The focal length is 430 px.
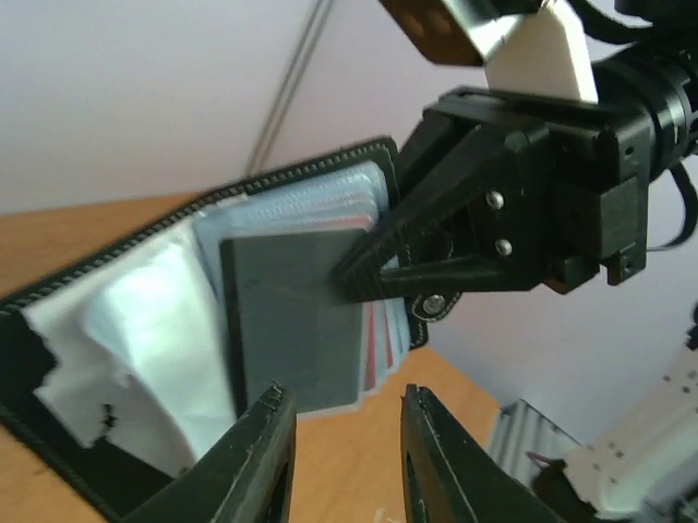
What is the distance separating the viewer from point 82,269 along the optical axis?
12.6cm

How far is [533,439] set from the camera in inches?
28.34

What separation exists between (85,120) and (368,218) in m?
0.591

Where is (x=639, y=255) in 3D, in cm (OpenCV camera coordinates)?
(10.6, -0.1, 15.2)

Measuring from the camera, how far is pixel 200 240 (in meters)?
0.144

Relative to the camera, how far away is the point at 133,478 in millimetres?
155

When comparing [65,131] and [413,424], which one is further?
[65,131]

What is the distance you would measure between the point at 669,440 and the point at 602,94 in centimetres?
37.1

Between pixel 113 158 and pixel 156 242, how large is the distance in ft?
2.041

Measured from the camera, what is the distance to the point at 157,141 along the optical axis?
707mm

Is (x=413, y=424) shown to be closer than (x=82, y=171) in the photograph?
Yes

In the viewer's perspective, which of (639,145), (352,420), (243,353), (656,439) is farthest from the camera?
(352,420)

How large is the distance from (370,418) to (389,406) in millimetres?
48

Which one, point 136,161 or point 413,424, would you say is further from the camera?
point 136,161

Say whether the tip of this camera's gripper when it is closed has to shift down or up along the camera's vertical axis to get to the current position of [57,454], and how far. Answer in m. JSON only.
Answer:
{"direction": "down", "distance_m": 0.031}

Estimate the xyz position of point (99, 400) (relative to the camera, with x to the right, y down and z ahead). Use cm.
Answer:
(-8.1, 4.7, 13.9)

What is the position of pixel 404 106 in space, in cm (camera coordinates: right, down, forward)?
(10.7, -27.8, 77.9)

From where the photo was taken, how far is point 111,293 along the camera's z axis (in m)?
0.123

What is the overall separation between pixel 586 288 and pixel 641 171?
651mm

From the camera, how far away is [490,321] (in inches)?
31.18

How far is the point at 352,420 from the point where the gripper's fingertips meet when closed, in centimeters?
50.9

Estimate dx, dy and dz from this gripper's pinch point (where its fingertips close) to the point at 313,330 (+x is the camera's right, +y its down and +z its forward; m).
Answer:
(-0.013, -0.006, 0.071)

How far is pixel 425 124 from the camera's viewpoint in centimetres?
18.3

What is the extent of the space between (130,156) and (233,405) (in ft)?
2.087

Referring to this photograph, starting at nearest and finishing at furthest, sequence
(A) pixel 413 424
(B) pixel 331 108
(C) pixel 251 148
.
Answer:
(A) pixel 413 424, (B) pixel 331 108, (C) pixel 251 148

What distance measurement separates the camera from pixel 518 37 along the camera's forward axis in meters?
0.150

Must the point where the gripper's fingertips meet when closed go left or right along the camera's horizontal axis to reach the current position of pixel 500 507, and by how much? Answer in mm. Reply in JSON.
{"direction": "right", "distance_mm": 18}
